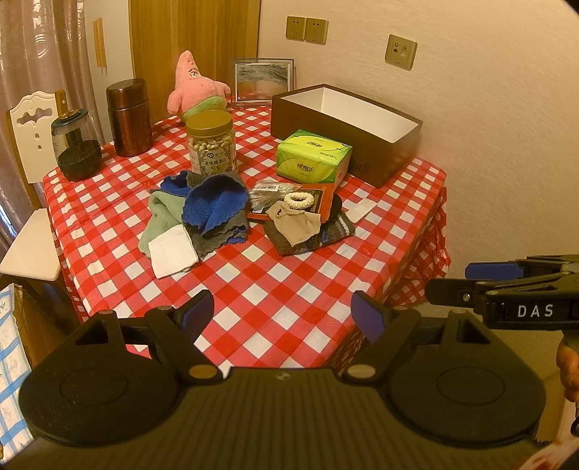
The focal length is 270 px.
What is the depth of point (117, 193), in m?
0.506
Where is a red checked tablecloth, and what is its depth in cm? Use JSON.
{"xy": [253, 289], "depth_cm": 38.0}
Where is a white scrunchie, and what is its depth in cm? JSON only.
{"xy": [298, 200], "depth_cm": 47.5}
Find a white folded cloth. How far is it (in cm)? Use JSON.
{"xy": [172, 250], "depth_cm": 39.5}
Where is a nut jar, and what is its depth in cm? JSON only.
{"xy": [212, 144], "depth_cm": 47.8}
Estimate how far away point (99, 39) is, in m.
0.667
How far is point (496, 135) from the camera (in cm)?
51.5
